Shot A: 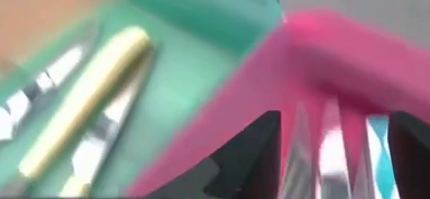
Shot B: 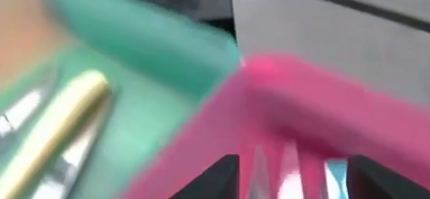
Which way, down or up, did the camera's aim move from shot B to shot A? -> Down
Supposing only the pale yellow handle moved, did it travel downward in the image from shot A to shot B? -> Yes
